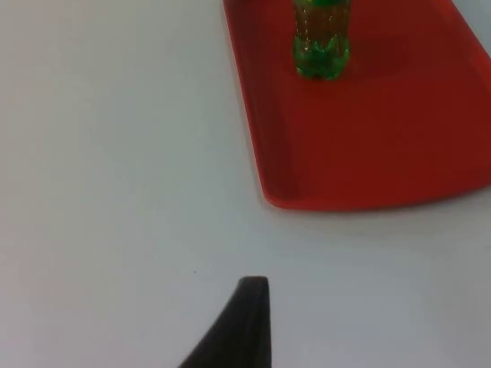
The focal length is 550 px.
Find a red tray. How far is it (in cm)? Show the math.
Location: (422, 123)
Opposite edges: (245, 103), (486, 53)
Apparent size = sqrt((486 - 245)^2 + (103 - 53)^2) = 246 px
True size: about 25.6 cm
Depth = focal length * true size / apparent size = 550 * 25.6 / 246 = 57.2 cm
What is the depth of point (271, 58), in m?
0.601
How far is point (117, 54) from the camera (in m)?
0.619
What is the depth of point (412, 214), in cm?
46.7
